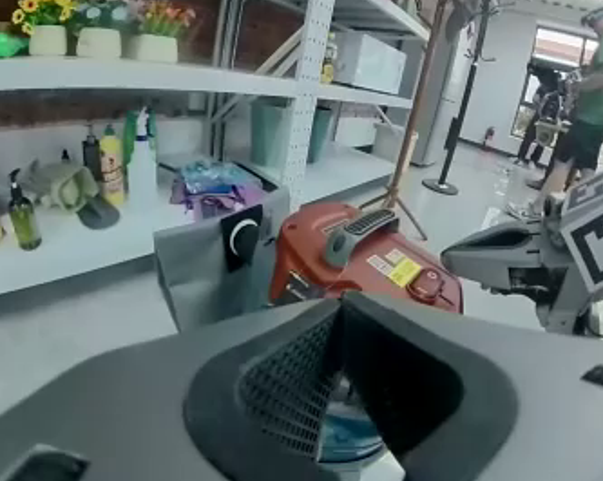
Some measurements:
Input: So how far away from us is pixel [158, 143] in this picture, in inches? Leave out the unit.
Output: 44.6
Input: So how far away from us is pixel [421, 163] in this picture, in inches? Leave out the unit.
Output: 89.6
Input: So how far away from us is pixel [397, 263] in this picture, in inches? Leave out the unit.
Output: 13.9
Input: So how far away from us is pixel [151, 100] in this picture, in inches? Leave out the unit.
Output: 40.3
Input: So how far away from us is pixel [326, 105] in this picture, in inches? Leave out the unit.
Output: 69.7
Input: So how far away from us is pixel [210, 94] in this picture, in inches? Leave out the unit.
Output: 44.5
